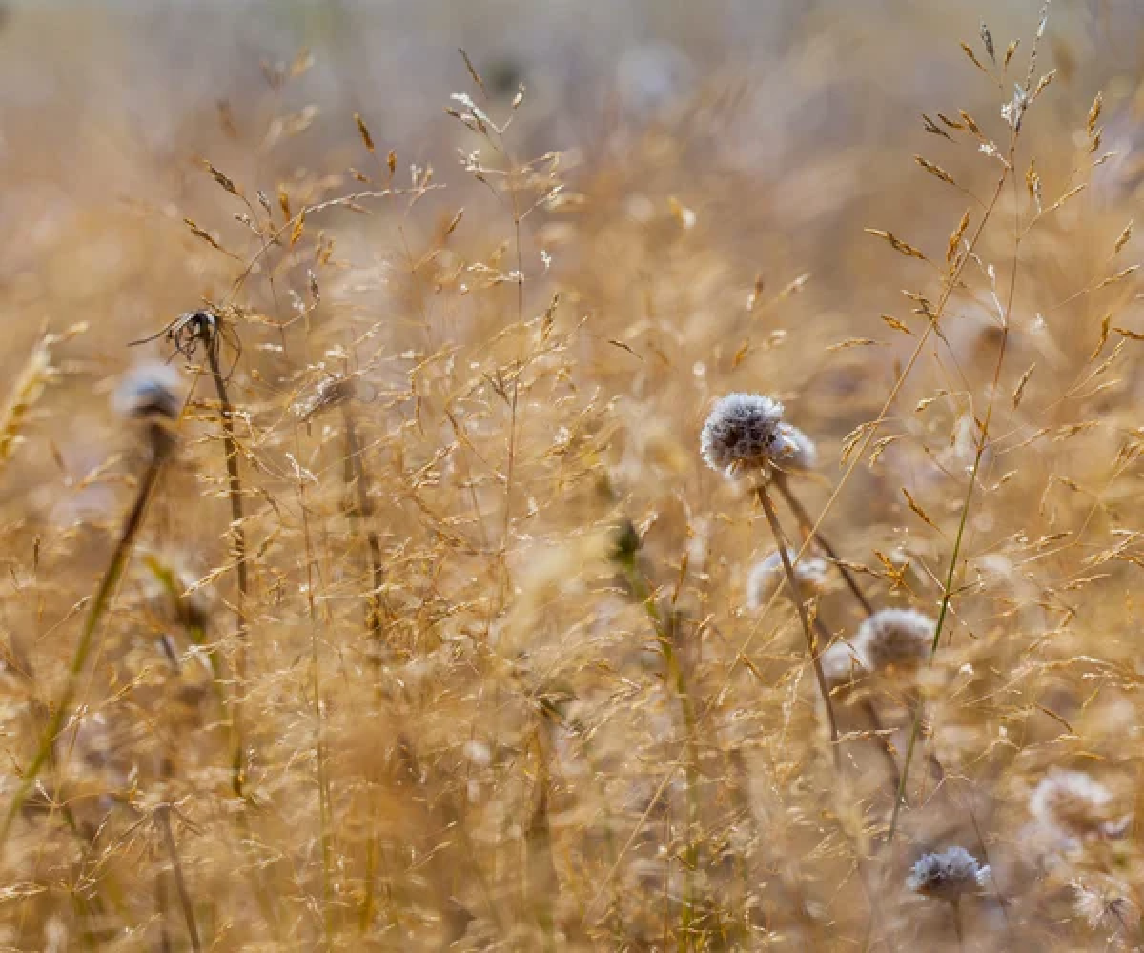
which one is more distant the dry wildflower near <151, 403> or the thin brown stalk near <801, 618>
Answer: dry wildflower
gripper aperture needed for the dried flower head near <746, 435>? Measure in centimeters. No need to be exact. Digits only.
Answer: 2
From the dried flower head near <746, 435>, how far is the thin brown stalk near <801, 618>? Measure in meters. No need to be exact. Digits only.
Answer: 0.05
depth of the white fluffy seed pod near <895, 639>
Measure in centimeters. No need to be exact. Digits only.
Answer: 41
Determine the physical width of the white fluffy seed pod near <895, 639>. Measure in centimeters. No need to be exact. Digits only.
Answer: 2
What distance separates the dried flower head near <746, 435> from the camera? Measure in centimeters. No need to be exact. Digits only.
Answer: 39
